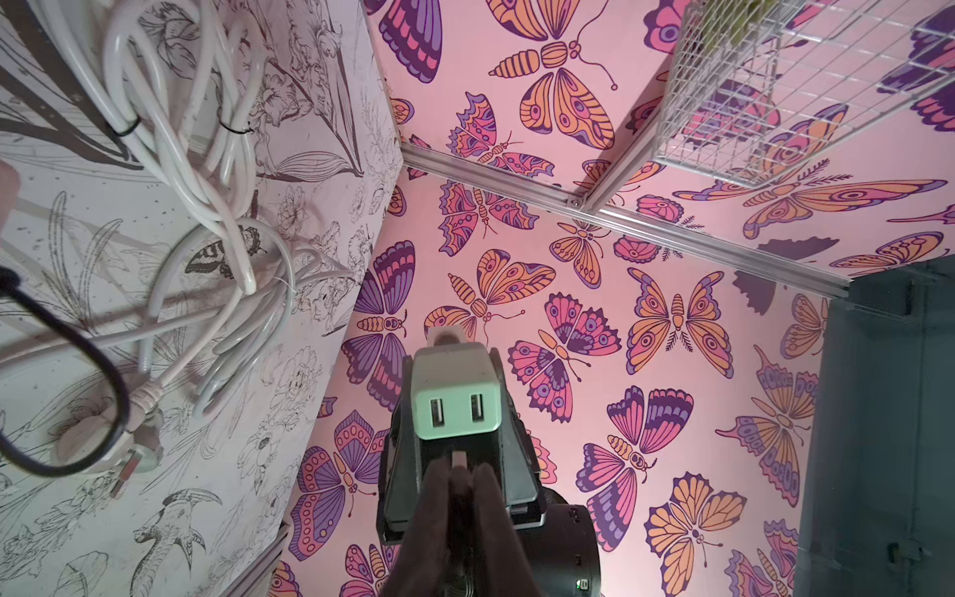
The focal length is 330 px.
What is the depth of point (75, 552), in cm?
23.4
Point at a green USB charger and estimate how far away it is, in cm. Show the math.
Location: (455, 386)
Opposite edges: (410, 395), (499, 385)
Size in the image = √((499 − 410)² + (395 − 385)²) = 90 px
True size ≈ 3.9 cm
Distance from the camera = focal length × true size / size in the image = 330 × 3.9 / 90 = 14.3 cm
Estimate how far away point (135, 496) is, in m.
0.270
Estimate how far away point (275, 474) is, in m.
0.513
